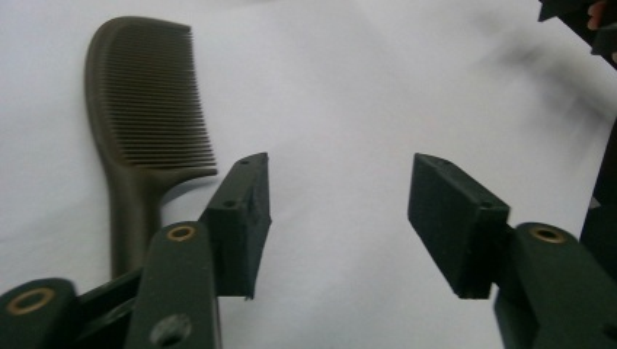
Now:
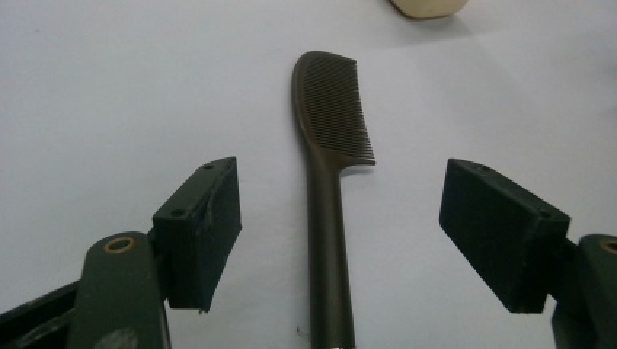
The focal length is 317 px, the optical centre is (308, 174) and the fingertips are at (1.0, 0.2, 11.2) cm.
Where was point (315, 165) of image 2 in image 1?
[119, 195]
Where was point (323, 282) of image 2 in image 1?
out of view
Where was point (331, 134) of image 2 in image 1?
[147, 141]
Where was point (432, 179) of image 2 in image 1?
[298, 177]
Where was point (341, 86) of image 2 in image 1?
[166, 66]
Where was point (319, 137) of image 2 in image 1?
[128, 149]
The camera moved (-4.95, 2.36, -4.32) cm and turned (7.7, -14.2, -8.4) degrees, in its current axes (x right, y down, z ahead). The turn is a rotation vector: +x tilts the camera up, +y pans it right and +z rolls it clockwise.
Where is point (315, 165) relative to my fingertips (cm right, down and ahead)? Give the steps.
Match in image 1: (119, 195)
Lens distortion: small
Without the rotation = (119, 195) rotated by (-7.7, 14.2, 8.4) degrees = (208, 214)
Shift in x = 208 − 315 = -107 px
Pixels from centre = 208 − 308 = -100 px
Depth = (focal length × move right − pixels from centre × move ahead) / shift = (317 × (-4.95) − (-100) × (-4.32)) / (-107) = (-1569.15 − 432) / (-107) = -2001.15 / (-107) = 18.7 cm
Right of the camera = (x − centre x) × depth / focal length = (315 − 308) × 18.7 / 317 = 0.4 cm
Down from the camera = (y − centre y) × depth / focal length = (165 − 174) × 18.7 / 317 = -0.5 cm
Offset = (right, down, depth) − fingertips = (0.4, -0.5, 18.7) − (1.0, 0.2, 11.2) = (-0.6, -0.7, 7.5) cm
Between the fingers? no
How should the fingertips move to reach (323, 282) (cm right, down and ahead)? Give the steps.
Match in image 1: out of view, so can't triangulate
Depth ≈ 15.2 cm
Right of the camera = (x − centre x) × depth / focal length = (323 − 308) × 15.2 / 317 = 0.7 cm
Down from the camera = (y − centre y) × depth / focal length = (282 − 174) × 15.2 / 317 = 5.2 cm
Offset = (right, down, depth) − fingertips = (0.7, 5.2, 15.2) − (1.0, 0.2, 11.2) = (-0.3, 5.0, 4.0) cm
Between the fingers? no
